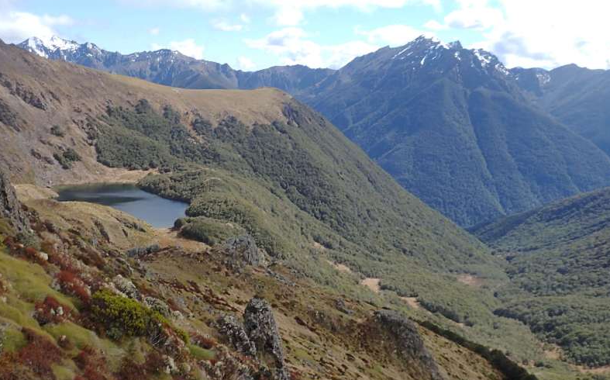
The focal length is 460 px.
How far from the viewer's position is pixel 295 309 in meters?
67.0

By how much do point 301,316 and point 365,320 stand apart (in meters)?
13.0

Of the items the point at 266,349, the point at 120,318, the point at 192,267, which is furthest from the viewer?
the point at 192,267

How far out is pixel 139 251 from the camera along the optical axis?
67849 millimetres

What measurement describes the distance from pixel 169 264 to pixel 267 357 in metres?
29.2

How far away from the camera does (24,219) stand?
34.5 metres

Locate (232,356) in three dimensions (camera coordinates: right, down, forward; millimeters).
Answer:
(-4191, 9652, 26181)

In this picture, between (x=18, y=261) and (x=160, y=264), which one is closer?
(x=18, y=261)

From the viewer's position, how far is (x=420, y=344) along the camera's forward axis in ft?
228

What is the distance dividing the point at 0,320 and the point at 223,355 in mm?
12686

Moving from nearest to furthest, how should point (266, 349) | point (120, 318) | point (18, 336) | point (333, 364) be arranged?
point (18, 336) < point (120, 318) < point (266, 349) < point (333, 364)

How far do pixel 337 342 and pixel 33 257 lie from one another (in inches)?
1856

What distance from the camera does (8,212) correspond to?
3280cm

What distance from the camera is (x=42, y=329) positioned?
16.1 m

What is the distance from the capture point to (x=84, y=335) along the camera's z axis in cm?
1735

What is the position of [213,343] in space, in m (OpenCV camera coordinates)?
(-5.32, 8.90, 26.16)

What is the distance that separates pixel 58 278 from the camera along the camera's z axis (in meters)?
21.1

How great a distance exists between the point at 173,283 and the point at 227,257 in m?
26.6

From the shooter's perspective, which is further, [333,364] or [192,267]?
[192,267]

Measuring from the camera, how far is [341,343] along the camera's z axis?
63.7 metres

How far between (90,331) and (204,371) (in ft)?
19.7

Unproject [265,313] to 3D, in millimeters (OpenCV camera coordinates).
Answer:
(-3338, 10375, 38111)

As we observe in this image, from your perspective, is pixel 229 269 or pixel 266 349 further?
pixel 229 269
